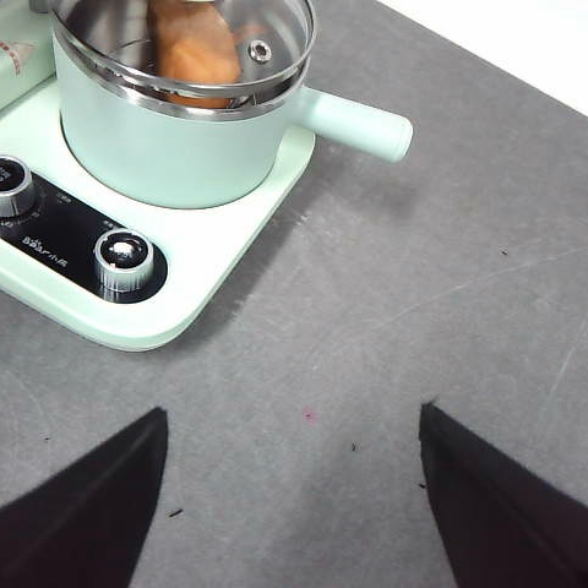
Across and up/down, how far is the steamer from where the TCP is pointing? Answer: 6.9 cm to the left, 4.1 cm up
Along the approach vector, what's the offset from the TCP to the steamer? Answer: 22.4 cm
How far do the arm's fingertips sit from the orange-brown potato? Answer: 28.7 cm
